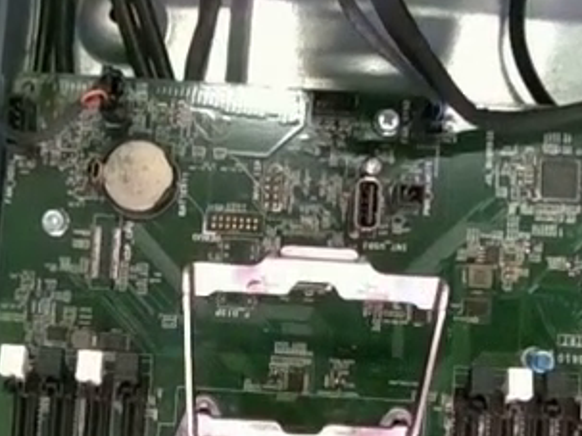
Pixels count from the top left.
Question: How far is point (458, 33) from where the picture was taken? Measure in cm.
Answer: approximately 24.9 cm

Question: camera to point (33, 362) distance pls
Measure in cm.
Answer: approximately 20.5 cm

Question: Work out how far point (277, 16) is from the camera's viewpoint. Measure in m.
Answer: approximately 0.248 m

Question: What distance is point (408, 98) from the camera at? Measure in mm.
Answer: approximately 230 mm

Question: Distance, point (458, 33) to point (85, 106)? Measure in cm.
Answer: approximately 12.0 cm

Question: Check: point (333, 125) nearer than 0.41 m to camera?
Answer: yes

